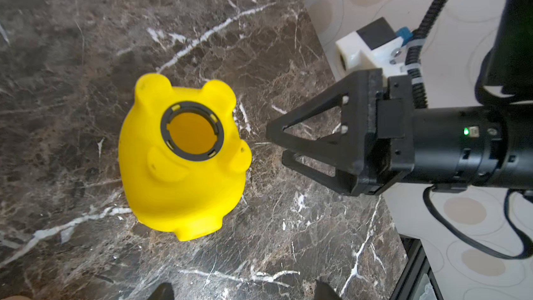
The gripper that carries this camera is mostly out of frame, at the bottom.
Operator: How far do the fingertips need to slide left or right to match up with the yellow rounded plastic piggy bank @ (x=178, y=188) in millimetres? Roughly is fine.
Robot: 43 millimetres left
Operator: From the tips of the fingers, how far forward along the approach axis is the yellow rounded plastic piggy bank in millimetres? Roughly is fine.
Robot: approx. 61 millimetres
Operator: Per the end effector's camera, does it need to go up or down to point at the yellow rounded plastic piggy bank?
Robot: up
